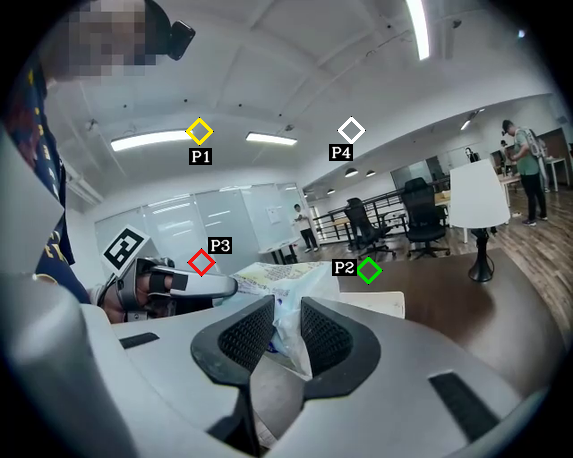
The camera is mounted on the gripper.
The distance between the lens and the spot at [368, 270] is 63 cm.
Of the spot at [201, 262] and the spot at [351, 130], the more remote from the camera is the spot at [351, 130].
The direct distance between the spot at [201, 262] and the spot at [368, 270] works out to 275 cm.
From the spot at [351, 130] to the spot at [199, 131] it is 354 cm.
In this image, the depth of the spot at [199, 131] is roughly 209 cm.
